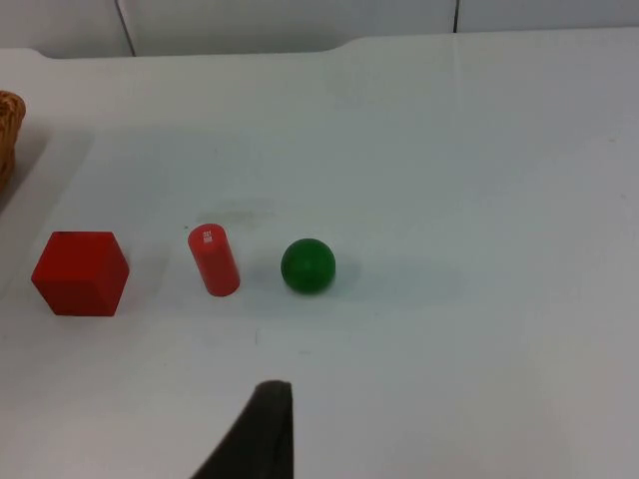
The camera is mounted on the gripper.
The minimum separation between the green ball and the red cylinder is 1.4 in.
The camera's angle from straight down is 42 deg.
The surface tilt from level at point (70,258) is 1 deg.
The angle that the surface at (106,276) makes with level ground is 89 deg.
